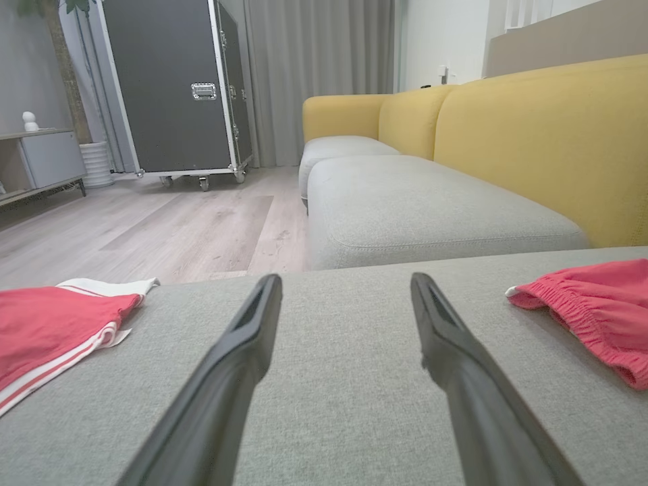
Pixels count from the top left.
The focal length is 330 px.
Question: Point to a yellow backrest, then give the depth in m.
Answer: (554,135), 0.80 meters

Question: Locate the black wheeled case and estimate the distance from the camera (m).
Answer: (175,82), 2.33 meters

